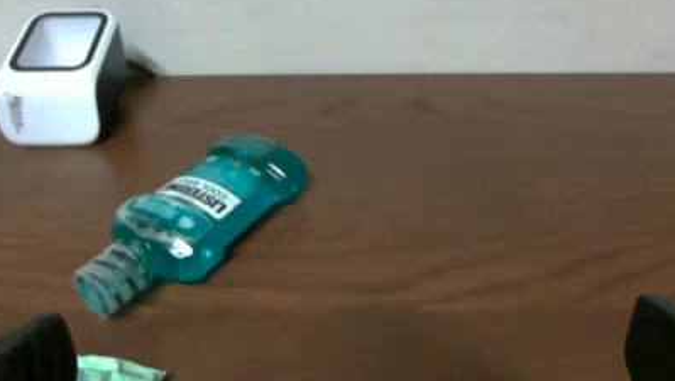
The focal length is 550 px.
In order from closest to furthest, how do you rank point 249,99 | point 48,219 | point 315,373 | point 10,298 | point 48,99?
point 315,373, point 10,298, point 48,219, point 48,99, point 249,99

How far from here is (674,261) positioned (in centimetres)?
36.6

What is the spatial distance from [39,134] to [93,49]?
87 mm

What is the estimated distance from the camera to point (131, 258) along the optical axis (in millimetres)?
317

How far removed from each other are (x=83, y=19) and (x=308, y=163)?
257 millimetres

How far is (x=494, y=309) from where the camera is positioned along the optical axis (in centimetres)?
33.2

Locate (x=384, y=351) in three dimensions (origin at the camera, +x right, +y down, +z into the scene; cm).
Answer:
(2.6, 8.7, 30.6)

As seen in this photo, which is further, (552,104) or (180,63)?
(180,63)

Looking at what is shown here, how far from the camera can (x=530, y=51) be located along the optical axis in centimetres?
58.8

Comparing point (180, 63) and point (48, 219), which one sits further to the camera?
point (180, 63)

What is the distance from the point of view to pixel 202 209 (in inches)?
13.73

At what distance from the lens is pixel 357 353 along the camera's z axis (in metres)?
0.305

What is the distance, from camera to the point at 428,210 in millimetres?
409

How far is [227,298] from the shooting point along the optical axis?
336 millimetres

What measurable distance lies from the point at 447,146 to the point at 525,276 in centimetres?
16.4

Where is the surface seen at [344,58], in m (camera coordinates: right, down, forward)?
(0.007, -0.145, 0.594)

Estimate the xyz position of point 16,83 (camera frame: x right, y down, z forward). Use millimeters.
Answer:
(-268, -89, 451)

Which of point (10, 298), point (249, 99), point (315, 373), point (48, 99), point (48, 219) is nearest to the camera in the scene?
point (315, 373)

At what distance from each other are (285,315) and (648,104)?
0.448 m

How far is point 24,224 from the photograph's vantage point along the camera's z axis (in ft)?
1.284

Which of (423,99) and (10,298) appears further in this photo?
(423,99)

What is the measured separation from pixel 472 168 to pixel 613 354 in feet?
0.620

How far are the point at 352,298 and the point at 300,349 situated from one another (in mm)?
48
